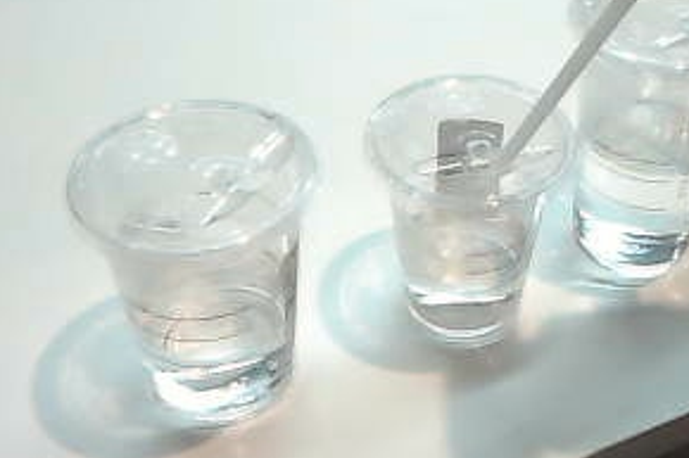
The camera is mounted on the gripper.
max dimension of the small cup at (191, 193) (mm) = 138
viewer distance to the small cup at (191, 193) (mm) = 423
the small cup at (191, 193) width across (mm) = 79
